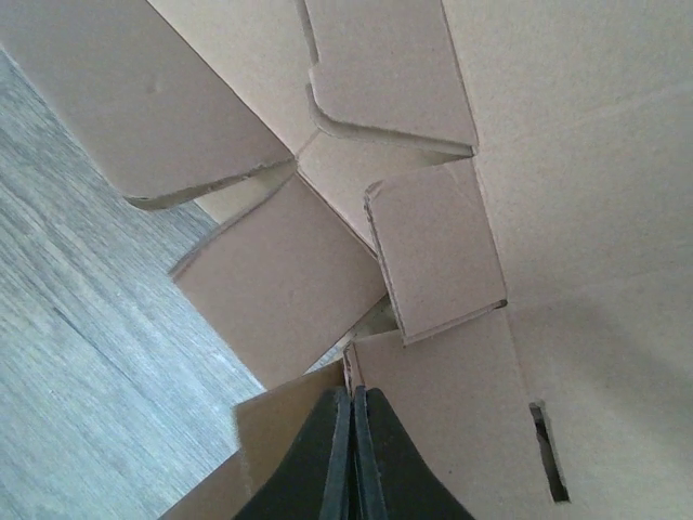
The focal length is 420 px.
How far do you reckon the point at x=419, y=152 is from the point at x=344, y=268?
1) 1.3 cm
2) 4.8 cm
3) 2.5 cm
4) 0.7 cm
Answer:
2) 4.8 cm
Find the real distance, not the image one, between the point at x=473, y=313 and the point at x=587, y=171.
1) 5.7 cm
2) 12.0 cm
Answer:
1) 5.7 cm
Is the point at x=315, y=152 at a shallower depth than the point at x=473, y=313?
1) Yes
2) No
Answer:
2) No
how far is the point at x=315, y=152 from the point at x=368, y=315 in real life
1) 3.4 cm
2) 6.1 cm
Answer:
2) 6.1 cm
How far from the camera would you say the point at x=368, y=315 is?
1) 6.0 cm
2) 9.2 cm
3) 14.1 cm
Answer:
3) 14.1 cm
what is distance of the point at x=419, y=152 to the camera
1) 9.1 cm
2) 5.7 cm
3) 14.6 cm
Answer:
3) 14.6 cm
